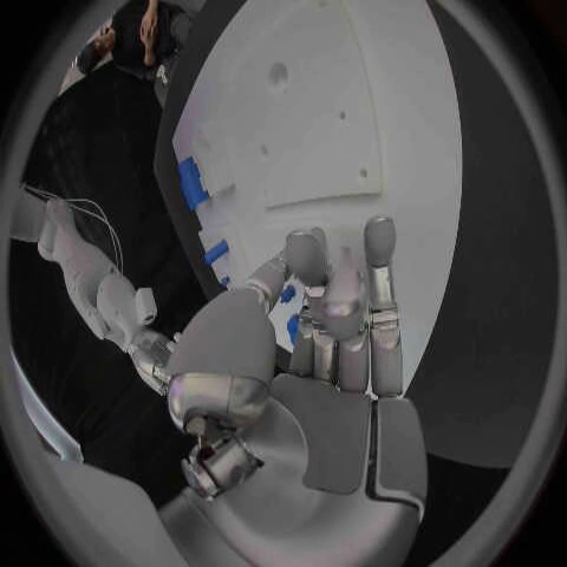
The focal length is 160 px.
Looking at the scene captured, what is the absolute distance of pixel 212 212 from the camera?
9.09 inches

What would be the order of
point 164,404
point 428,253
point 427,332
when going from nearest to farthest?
point 428,253, point 427,332, point 164,404

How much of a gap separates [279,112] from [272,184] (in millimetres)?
49

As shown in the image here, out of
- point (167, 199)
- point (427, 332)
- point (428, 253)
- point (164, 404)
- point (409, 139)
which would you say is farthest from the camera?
point (164, 404)

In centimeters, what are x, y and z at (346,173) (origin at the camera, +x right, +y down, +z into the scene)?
(3.8, -5.6, 8.9)

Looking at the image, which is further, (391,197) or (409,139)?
(391,197)

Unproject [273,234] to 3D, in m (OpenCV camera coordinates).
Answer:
(-0.014, -0.041, 0.165)

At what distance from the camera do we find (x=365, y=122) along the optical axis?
67 millimetres

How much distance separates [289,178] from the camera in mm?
116

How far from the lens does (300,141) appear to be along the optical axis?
9.6 cm

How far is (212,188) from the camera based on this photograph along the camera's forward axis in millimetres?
159

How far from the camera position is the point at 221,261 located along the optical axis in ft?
0.877

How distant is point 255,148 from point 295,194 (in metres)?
0.052

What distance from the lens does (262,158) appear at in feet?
0.402

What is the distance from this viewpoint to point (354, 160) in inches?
3.21

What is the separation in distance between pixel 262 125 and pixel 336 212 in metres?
0.083

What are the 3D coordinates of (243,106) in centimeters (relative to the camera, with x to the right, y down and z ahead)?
(-3.8, -12.5, 10.6)

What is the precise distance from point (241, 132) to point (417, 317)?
0.204 metres

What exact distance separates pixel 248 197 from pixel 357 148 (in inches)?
4.63

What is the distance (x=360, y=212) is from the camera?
10.0 cm

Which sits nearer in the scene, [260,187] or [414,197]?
[414,197]

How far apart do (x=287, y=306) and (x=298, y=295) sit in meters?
0.034

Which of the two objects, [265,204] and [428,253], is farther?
[265,204]
